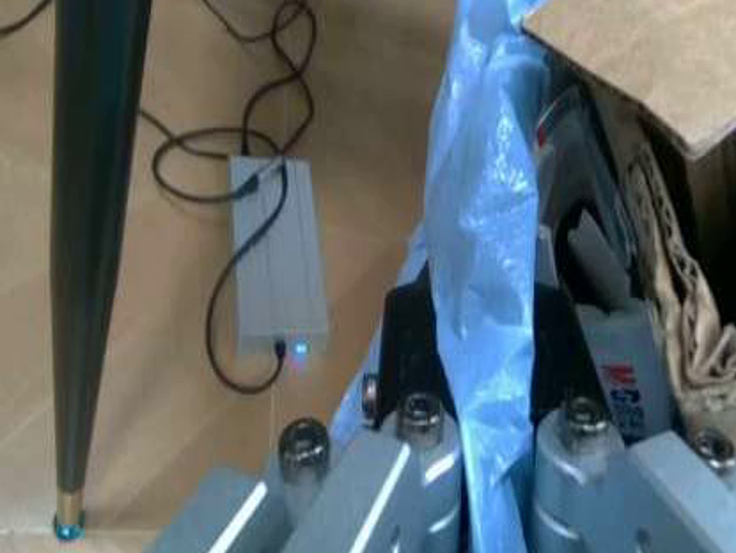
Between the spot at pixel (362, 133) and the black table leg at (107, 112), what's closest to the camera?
the black table leg at (107, 112)
